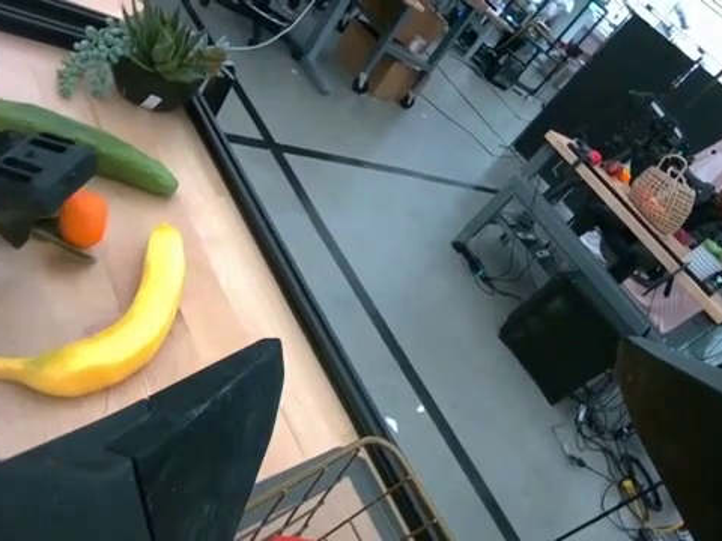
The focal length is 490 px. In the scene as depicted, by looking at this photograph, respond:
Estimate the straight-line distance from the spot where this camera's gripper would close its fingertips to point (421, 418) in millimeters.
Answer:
1736

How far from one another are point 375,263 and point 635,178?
147.9cm

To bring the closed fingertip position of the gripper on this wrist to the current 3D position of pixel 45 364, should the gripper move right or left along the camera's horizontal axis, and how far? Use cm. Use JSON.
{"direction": "left", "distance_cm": 21.8}

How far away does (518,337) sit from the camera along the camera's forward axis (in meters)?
2.42

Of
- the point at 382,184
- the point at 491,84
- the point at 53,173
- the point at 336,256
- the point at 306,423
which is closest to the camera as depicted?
the point at 53,173

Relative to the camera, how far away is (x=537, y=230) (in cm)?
286.4

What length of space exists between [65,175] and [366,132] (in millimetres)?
2984

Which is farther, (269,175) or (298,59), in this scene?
(298,59)

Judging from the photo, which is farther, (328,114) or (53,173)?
(328,114)

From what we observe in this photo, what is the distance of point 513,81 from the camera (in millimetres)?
5246

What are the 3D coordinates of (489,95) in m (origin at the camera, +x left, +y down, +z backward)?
(-1.456, -1.976, -5.362)

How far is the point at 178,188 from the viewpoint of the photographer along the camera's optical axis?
53.3cm

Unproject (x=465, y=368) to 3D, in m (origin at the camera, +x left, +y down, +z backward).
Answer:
(-0.463, 0.433, -2.103)

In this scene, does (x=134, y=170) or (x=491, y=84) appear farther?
(x=491, y=84)

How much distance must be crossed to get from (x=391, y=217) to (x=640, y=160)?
136.8cm

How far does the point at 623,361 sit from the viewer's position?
0.329 feet

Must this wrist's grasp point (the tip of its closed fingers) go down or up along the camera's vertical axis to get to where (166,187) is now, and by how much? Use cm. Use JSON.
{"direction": "up", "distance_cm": 10.2}

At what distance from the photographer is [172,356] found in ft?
1.31

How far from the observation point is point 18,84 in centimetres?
50.2

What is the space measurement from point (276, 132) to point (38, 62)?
2.00 m

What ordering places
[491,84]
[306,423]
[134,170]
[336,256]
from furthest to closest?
[491,84], [336,256], [134,170], [306,423]

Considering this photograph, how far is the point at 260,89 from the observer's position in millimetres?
2684

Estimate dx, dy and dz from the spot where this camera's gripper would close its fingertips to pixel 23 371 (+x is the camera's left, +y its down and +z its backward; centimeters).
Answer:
(23.0, 4.4, -21.1)

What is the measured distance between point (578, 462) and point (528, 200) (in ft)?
4.50

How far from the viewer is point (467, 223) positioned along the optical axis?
315.2 cm

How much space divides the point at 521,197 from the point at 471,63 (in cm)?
366.2

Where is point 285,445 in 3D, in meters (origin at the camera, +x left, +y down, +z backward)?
(0.061, 0.144, -0.403)
